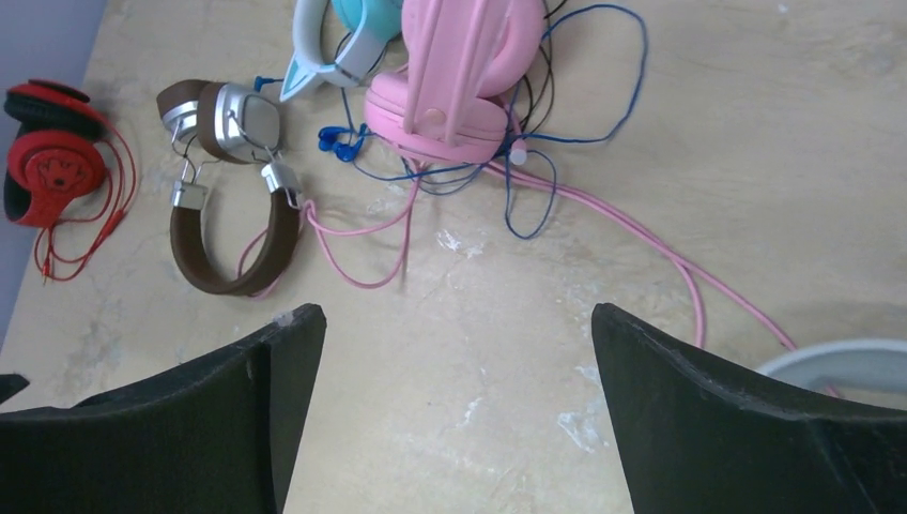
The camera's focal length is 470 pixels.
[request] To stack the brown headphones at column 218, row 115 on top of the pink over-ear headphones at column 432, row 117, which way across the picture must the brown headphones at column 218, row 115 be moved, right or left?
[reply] Right.
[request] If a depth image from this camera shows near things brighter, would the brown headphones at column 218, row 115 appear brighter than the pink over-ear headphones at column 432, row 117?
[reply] No.
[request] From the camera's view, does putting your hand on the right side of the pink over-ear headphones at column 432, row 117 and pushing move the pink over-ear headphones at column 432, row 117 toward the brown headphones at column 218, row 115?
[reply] Yes.
